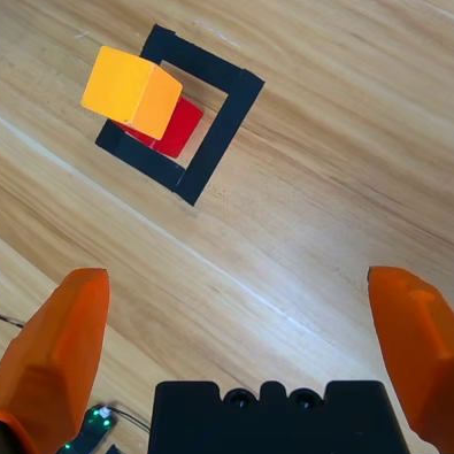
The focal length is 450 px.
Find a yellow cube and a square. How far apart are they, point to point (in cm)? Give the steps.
Yellow cube: at (128, 90), depth ~ 26.1 cm
Square: at (238, 82), depth ~ 32.3 cm
Difference in the image plane ~ 7.2 cm
Depth difference = 32.3 - 26.1 = 6.2 cm
Straight-line distance = sqrt(difference in the image plane**2 + depth difference**2) = sqrt(7.2**2 + 6.2**2) = 9.5 cm
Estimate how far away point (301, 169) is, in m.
0.310
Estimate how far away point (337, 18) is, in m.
0.299
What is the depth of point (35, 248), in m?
0.388
